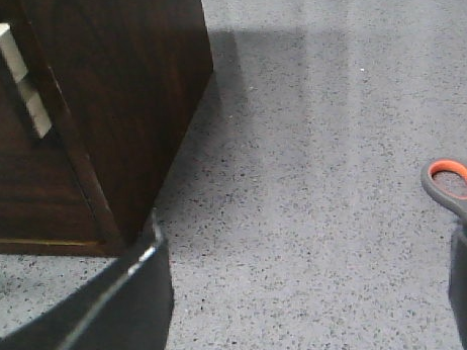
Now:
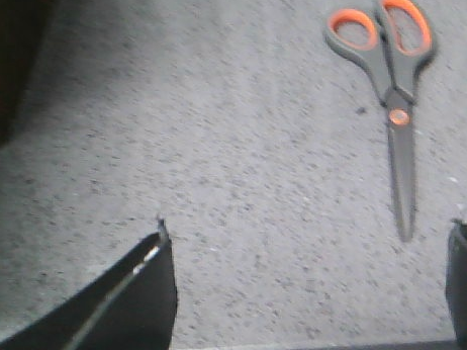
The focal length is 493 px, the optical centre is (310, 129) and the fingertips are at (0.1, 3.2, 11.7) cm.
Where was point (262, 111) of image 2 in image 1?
[361, 250]
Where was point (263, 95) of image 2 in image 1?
[363, 234]
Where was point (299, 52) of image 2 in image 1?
[399, 195]
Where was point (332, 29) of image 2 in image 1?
[430, 176]
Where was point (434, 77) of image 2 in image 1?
out of view
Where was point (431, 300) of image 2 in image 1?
out of view
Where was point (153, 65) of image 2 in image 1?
[264, 195]
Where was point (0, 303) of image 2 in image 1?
out of view
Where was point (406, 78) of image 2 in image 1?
out of view
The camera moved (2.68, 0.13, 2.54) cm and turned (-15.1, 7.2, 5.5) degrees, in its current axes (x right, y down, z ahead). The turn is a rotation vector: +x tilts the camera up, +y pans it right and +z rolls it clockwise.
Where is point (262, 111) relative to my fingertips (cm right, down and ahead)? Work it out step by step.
Match in image 1: (361, 250)
Lens distortion: small
Without the rotation = (361, 250) rotated by (15.1, -7.2, -5.5) degrees = (303, 115)
Shift in x = 303 - 262 = 41 px
Pixels from centre = 303 - 310 = -7 px
Depth = (focal length * move right - pixels from centre * move ahead) / shift = (493 * 2.68 - (-7) * 2.54) / 41 = (1321.24 - (-17.78)) / 41 = 1339.02 / 41 = 32.7 cm
Right of the camera = (x - centre x) * depth / focal length = (262 - 310) * 32.7 / 493 = -3.2 cm
Down from the camera = (y - centre y) * depth / focal length = (111 - 129) * 32.7 / 493 = -1.2 cm
From the fingertips = (right, down, depth) - fingertips = (-3.2, -1.2, 32.7) - (0.1, 3.2, 11.7) = (-3.3, -4.4, 21.0) cm
Between the fingers? no
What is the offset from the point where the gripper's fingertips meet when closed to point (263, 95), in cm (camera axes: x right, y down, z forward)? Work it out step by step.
Match in image 1: (363, 234)
Lens distortion: small
Without the rotation = (363, 234) rotated by (15.1, -7.2, -5.5) degrees = (304, 100)
Shift in x = 304 - 263 = 41 px
Pixels from centre = 304 - 310 = -6 px
Depth = (focal length * move right - pixels from centre * move ahead) / shift = (493 * 2.68 - (-6) * 2.54) / 41 = (1321.24 - (-15.24)) / 41 = 1336.48 / 41 = 32.6 cm
Right of the camera = (x - centre x) * depth / focal length = (263 - 310) * 32.6 / 493 = -3.1 cm
Down from the camera = (y - centre y) * depth / focal length = (95 - 129) * 32.6 / 493 = -2.2 cm
From the fingertips = (right, down, depth) - fingertips = (-3.1, -2.2, 32.6) - (0.1, 3.2, 11.7) = (-3.2, -5.4, 20.9) cm
Between the fingers? no
